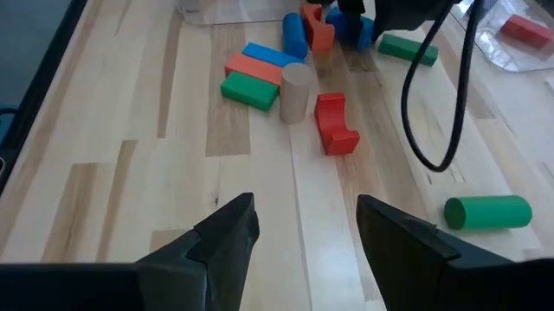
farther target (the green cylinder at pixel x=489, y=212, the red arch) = the red arch
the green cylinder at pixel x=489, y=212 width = 2.9 centimetres
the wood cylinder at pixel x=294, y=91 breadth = 2.9 centimetres
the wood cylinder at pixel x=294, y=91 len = 6.6 centimetres
